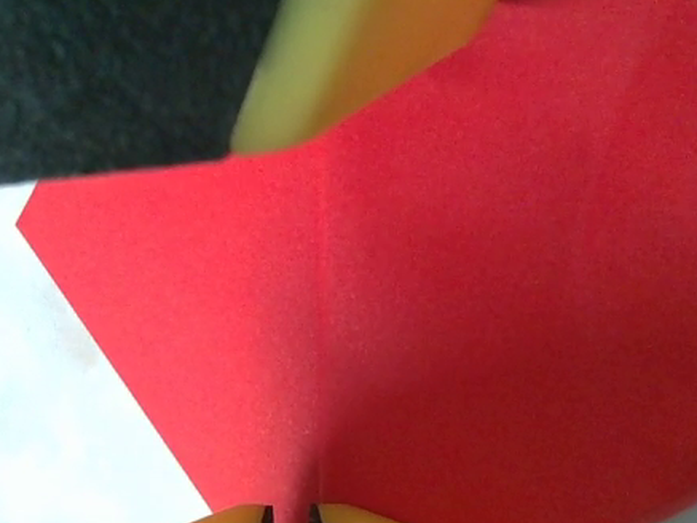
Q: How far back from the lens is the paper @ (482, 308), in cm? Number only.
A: 7.5
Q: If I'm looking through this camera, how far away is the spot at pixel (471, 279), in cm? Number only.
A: 7.5
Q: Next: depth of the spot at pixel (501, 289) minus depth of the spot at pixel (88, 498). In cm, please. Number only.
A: -4.3
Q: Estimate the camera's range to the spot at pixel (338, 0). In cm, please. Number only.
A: 3.4
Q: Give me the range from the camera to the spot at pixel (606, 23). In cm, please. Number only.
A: 6.6
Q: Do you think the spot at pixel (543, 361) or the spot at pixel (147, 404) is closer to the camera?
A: spot at pixel (543, 361)
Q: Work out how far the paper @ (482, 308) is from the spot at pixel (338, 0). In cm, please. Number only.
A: 4.8
